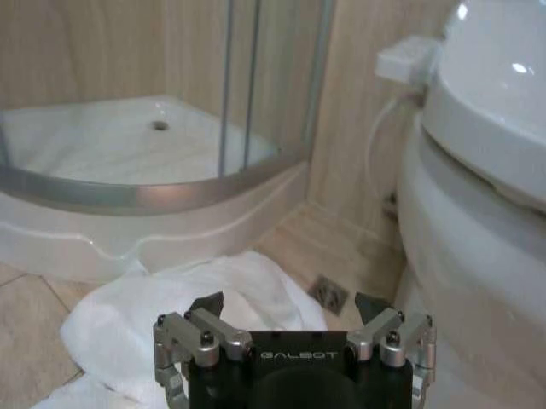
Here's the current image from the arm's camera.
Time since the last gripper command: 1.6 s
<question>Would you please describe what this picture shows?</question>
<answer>A robot gripper is in a bathroom with a crumpled white cloth on the tiled floor, a curved shower enclosure behind it and a white toilet on the right.</answer>
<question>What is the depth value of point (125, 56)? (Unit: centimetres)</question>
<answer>The camera is 126.4 cm from point (125, 56).</answer>
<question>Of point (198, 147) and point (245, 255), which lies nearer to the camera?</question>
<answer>It's point (245, 255).</answer>
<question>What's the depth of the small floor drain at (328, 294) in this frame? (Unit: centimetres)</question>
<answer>Around 81.4 cm.</answer>
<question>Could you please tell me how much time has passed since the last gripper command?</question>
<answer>It has been 1.6 seconds since the last gripper command.</answer>
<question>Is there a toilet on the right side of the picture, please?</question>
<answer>Yes, there is a toilet on the right side.</answer>
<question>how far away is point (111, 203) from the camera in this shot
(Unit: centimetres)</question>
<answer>That's 65.6 cm.</answer>
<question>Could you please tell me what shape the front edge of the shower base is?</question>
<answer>Curved, like an arc</answer>
